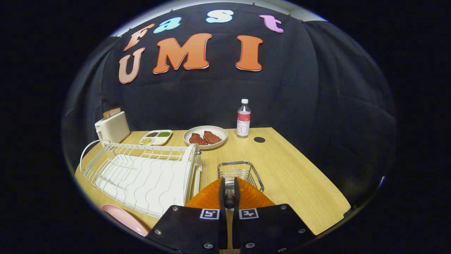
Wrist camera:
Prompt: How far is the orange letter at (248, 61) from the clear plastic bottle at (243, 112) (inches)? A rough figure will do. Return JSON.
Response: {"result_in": 14}

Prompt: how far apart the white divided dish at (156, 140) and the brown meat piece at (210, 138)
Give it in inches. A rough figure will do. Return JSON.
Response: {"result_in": 10}

